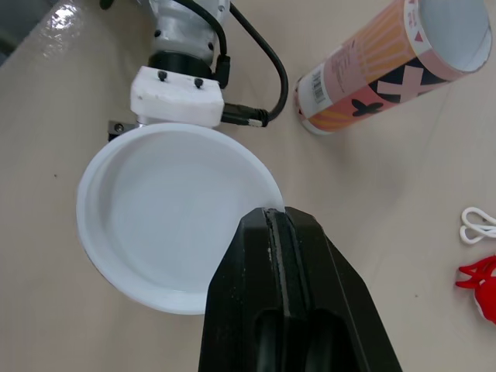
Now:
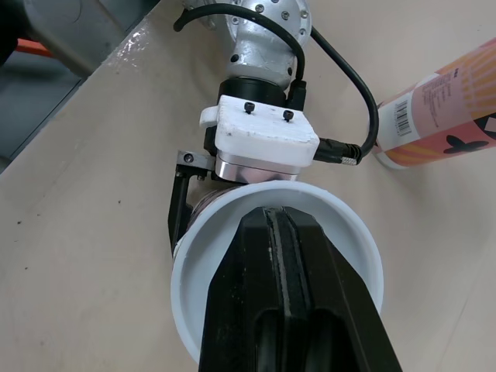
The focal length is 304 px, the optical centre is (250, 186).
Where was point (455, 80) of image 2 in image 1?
[352, 50]
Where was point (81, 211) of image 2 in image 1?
[19, 185]
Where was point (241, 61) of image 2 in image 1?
[163, 36]
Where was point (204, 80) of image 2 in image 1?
[135, 57]
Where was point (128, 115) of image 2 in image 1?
[60, 91]
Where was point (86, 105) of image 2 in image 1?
[15, 82]
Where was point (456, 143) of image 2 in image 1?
[360, 106]
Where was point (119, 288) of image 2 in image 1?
[64, 254]
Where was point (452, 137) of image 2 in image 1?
[356, 101]
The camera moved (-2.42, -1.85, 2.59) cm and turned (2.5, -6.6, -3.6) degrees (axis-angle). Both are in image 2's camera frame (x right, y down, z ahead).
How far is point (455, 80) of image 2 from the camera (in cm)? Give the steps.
In image 1: (352, 50)
Lens distortion: small
Without the rotation = (352, 50) rotated by (-2.5, 6.6, 3.6) degrees = (399, 67)
Shift in x = 399 - 455 = -56 px
Pixels from centre = 399 - 250 = 149 px
Depth = (focal length * move right - pixels from centre * move ahead) / shift = (304 * (-2.42) - 149 * 2.59) / (-56) = (-735.68 - 385.91) / (-56) = -1121.59 / (-56) = 20.0 cm
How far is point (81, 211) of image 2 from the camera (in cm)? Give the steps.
In image 1: (19, 185)
Lens distortion: too large to triangulate
Estimated depth: about 20.7 cm
